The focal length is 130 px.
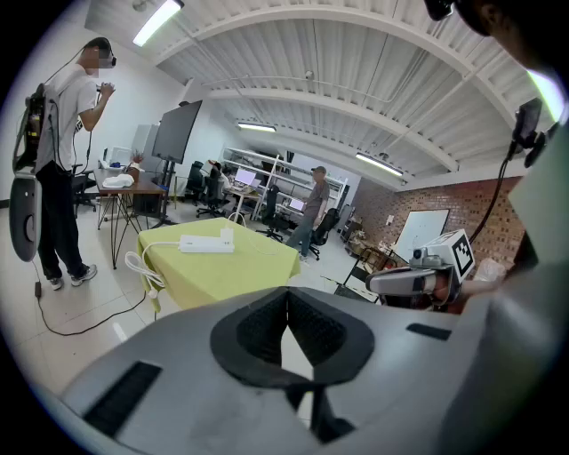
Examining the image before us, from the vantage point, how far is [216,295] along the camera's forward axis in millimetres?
329

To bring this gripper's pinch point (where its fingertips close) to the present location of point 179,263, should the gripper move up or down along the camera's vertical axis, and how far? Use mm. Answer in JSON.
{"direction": "down", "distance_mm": 75}

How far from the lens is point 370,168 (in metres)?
3.46

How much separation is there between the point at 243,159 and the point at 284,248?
4.80m

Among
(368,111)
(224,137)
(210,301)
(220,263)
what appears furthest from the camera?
(224,137)

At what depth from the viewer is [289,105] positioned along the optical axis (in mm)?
2382

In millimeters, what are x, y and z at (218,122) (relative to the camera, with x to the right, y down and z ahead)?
(-1951, -2998, 3096)

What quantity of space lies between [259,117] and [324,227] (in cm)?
357.2

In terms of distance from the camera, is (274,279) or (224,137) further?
(224,137)

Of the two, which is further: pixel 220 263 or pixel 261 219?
pixel 261 219

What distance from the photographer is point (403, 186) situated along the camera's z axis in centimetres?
324.6

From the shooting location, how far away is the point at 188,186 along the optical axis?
3045mm

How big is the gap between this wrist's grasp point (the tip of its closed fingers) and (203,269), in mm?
416

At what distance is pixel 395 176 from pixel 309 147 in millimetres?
2809

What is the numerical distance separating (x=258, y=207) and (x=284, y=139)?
2.41 m

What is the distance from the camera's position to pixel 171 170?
1409 mm

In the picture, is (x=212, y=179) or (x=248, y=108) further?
(x=248, y=108)

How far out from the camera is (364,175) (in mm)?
3711

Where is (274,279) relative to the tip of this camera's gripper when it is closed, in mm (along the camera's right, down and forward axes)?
(-51, 160, 391)

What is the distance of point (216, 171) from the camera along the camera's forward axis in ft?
7.69

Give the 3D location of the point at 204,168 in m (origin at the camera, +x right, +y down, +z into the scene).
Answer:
(-1.613, -1.126, 2.311)

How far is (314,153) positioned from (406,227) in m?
3.19

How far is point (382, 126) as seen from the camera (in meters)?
1.64

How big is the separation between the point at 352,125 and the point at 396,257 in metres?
2.83

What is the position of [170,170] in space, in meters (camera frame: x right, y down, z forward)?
(-1.551, -0.741, 1.406)

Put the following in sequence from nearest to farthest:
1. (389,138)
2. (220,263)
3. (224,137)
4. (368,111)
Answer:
(220,263) → (368,111) → (389,138) → (224,137)

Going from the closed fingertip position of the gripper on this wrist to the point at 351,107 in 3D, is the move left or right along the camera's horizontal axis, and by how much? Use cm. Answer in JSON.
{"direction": "right", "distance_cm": 109.5}
